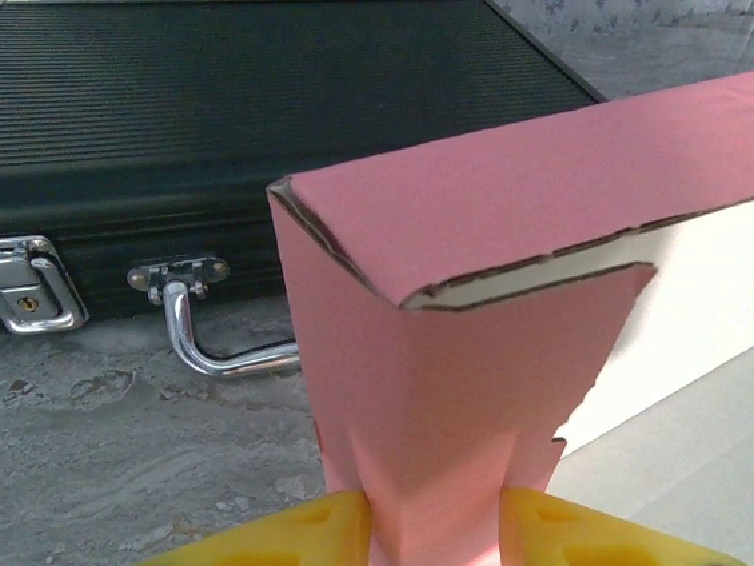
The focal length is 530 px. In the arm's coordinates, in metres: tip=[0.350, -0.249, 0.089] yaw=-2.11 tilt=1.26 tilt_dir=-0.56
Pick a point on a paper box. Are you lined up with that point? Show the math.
Paper box: pixel (525, 200)
Where the gripper would land if lowered vertically: (431, 518)
Offset right in the image: about 0.007 m
Offset up in the image: about 0.015 m
Image right, in the arm's axes = (cos(yaw), sin(yaw)) = (cos(-2.11), sin(-2.11)) = (-0.513, -0.858)
Image up, in the arm's axes = (-sin(yaw), cos(yaw)) = (0.858, -0.513)
Move = offset right * image right + offset up * image up = 0.007 * (-0.513, -0.858) + 0.015 * (0.858, -0.513) = (0.009, -0.014) m
Target = tip + move = (0.350, -0.249) + (0.009, -0.014) = (0.359, -0.263) m
Length of the move = sqrt(0.009^2 + (-0.014)^2) = 0.017 m
Lined up (within 0.02 m)? 0.017 < 0.02, so yes
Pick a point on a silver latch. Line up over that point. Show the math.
Silver latch: pixel (31, 287)
Where the gripper would land if lowered vertically: (431, 518)
Offset right in the image: about -0.136 m
Offset up in the image: about 0.092 m
Image right, in the arm's axes = (cos(yaw), sin(yaw)) = (cos(-2.11), sin(-2.11)) = (-0.513, -0.858)
Image up, in the arm's axes = (-sin(yaw), cos(yaw)) = (0.858, -0.513)
Move = offset right * image right + offset up * image up = -0.136 * (-0.513, -0.858) + 0.092 * (0.858, -0.513) = (0.149, 0.069) m
Target = tip + move = (0.350, -0.249) + (0.149, 0.069) = (0.499, -0.180) m
Length of the move = sqrt(0.149^2 + 0.069^2) = 0.164 m
Lined up before moving (within 0.02 m)? 0.164 >= 0.02, so no
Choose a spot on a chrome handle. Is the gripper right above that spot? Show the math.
Chrome handle: pixel (195, 355)
Where the gripper would land if lowered vertically: (431, 518)
Offset right in the image: about -0.082 m
Offset up in the image: about 0.084 m
Image right, in the arm's axes = (cos(yaw), sin(yaw)) = (cos(-2.11), sin(-2.11)) = (-0.513, -0.858)
Image up, in the arm's axes = (-sin(yaw), cos(yaw)) = (0.858, -0.513)
Move = offset right * image right + offset up * image up = -0.082 * (-0.513, -0.858) + 0.084 * (0.858, -0.513) = (0.114, 0.027) m
Target = tip + move = (0.350, -0.249) + (0.114, 0.027) = (0.464, -0.222) m
Length of the move = sqrt(0.114^2 + 0.027^2) = 0.117 m
Lined up (within 0.02 m)? 0.117 >= 0.02, so no
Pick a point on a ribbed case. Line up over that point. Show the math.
Ribbed case: pixel (191, 107)
Where the gripper would land if lowered vertically: (431, 518)
Offset right in the image: about -0.098 m
Offset up in the image: about 0.169 m
Image right, in the arm's axes = (cos(yaw), sin(yaw)) = (cos(-2.11), sin(-2.11)) = (-0.513, -0.858)
Image up, in the arm's axes = (-sin(yaw), cos(yaw)) = (0.858, -0.513)
Move = offset right * image right + offset up * image up = -0.098 * (-0.513, -0.858) + 0.169 * (0.858, -0.513) = (0.195, -0.003) m
Target = tip + move = (0.350, -0.249) + (0.195, -0.003) = (0.545, -0.252) m
Length of the move = sqrt(0.195^2 + (-0.003)^2) = 0.195 m
Lined up before moving (within 0.02 m)? 0.195 >= 0.02, so no
